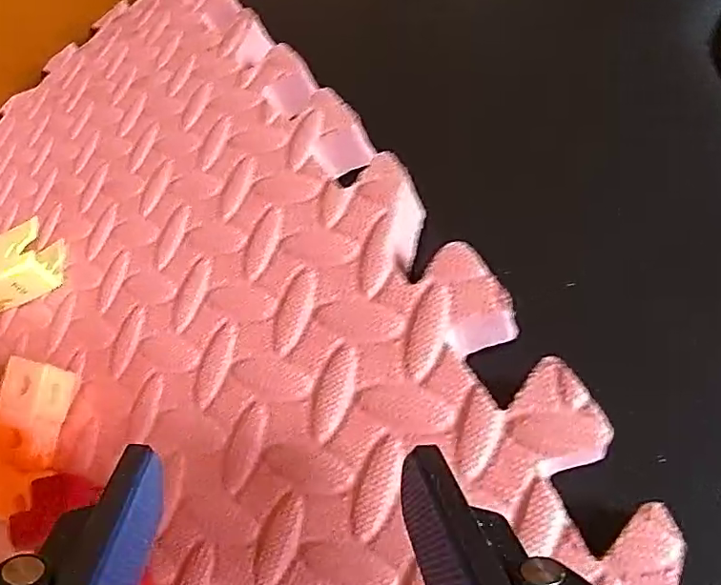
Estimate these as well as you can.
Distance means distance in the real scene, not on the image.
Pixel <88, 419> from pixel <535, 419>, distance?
approximately 15.4 centimeters
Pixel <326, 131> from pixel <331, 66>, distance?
approximately 4.7 centimeters
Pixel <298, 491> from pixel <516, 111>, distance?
approximately 15.1 centimeters
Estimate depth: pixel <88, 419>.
approximately 19.5 centimeters
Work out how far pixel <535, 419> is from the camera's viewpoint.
approximately 14.3 centimeters
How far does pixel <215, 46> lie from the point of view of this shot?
approximately 26.8 centimeters
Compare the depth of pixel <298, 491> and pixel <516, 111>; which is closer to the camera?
pixel <298, 491>
